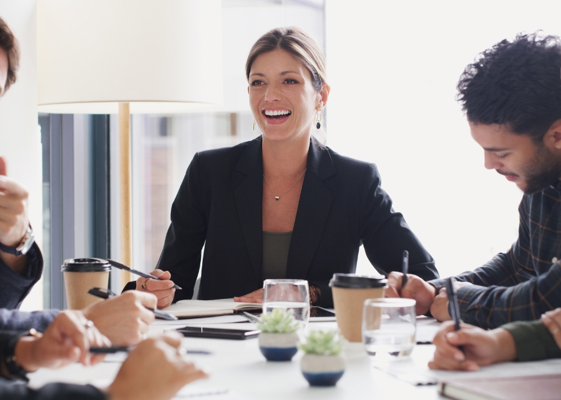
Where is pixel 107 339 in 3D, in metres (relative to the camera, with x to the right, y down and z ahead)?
(-0.32, 0.26, 1.22)

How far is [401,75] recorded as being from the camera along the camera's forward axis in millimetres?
3403

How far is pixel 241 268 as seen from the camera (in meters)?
2.27

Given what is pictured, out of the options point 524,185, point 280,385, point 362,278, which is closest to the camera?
point 280,385

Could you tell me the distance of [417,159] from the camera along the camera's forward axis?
3.45 meters

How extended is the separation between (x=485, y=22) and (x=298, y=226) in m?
1.70

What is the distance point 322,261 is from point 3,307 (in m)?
1.01

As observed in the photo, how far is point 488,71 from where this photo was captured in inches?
68.8

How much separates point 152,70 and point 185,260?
2.39 ft

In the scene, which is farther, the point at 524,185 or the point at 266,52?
the point at 266,52

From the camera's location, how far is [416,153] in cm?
344

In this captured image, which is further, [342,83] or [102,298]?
[342,83]

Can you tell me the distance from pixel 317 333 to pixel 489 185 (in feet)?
8.35

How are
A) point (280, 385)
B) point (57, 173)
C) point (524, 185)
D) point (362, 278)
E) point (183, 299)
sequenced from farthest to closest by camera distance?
point (57, 173) > point (183, 299) > point (524, 185) > point (362, 278) > point (280, 385)

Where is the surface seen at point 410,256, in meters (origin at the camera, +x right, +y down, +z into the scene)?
(0.41, 0.18, 2.13)

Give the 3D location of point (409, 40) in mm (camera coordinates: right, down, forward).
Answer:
(654, -810, 3392)

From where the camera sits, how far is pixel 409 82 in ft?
11.2

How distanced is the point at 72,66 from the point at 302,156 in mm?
919

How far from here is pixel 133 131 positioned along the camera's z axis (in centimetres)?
365

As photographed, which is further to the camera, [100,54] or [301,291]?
[100,54]

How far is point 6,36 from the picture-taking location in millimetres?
1759

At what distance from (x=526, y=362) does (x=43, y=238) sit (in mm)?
2400

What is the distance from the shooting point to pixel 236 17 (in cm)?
348
